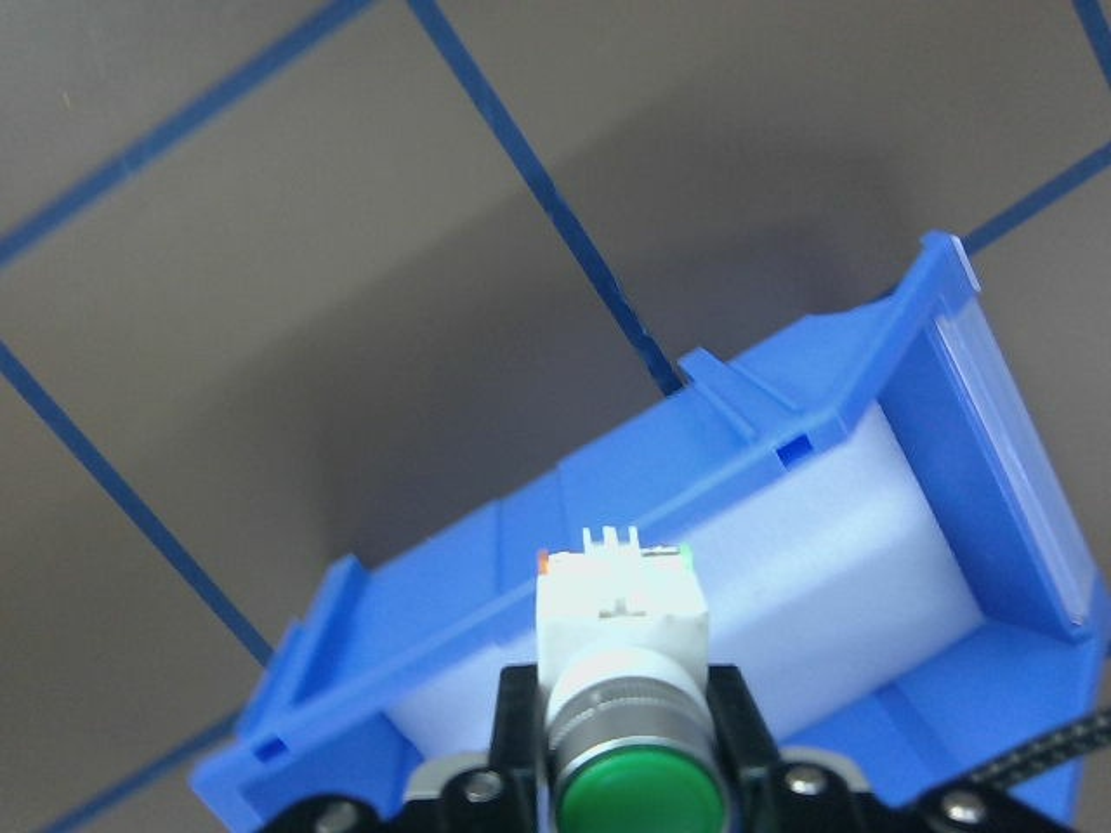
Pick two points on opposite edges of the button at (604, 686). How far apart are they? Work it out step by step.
Actual size ≈ 3.1 cm
Edge pixels: (537, 695), (708, 674)
Size in the image = √((708 − 537)² + (695 − 674)²) = 172 px
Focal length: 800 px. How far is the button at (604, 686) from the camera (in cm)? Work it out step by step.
Depth = focal length × actual size / size in the image = 800 × 3.1 / 172 = 14.4 cm
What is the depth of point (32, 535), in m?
0.376
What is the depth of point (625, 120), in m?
0.346
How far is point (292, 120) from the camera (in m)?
0.337
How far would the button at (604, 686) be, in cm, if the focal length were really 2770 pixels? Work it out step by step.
Depth = focal length × actual size / size in the image = 2770 × 3.1 / 172 = 49.9 cm
